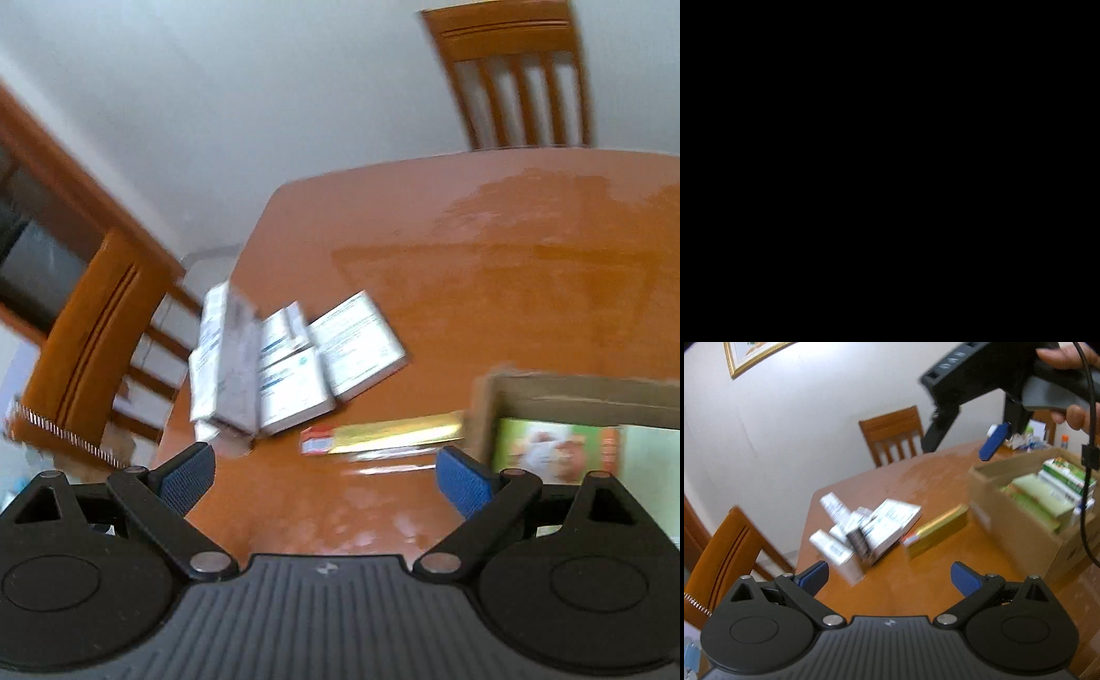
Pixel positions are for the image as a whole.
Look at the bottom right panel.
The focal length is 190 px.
So how far away from us is the spot at x=961, y=374 in this picture? [cm] Around 10.6 cm
What's the camera depth reading for the open carton near x=1008, y=524? [cm] Around 23.6 cm
I want to know how far the long gold box near x=939, y=529 is from the camera. [cm] Around 32.3 cm
Now find how far the long gold box near x=939, y=529 is from the open carton near x=1008, y=524. [cm] Around 12.1 cm
More than 100 cm between the camera and the table near x=918, y=487? Nope
